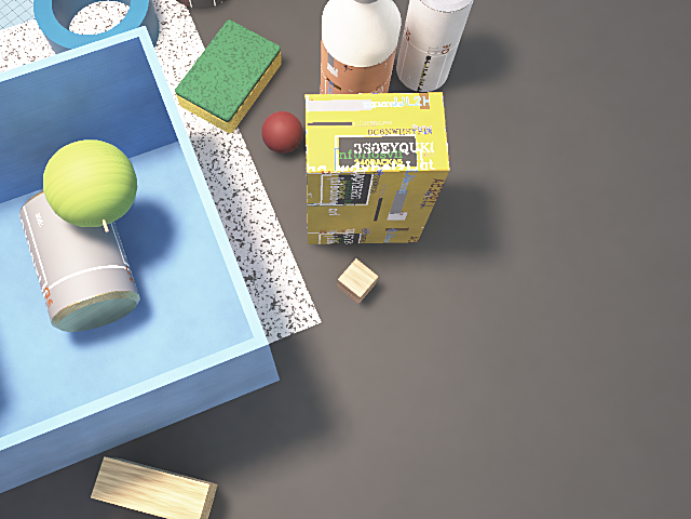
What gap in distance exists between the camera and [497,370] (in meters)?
0.622

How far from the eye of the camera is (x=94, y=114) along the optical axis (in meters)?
0.577

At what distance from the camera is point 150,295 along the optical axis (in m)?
0.624

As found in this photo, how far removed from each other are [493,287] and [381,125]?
213 mm

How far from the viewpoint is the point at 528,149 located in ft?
2.265

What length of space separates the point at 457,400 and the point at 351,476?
0.113 m

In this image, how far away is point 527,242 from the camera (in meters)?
0.660

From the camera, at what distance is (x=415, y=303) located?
2.091 feet

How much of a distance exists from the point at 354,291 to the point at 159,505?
23.5 cm

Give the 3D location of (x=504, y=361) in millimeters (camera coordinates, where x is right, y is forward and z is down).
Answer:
(142, 625, 91)

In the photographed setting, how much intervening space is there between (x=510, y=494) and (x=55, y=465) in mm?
376

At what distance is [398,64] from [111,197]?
1.045ft

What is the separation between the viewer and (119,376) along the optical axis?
601 millimetres

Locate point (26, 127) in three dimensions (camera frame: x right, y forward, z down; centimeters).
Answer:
(-25.9, 55.6, -10.8)

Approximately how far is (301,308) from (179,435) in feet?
0.500

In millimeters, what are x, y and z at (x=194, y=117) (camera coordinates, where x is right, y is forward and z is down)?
(-149, 684, -141)

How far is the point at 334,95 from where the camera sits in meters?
0.517

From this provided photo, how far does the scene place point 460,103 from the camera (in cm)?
70.3
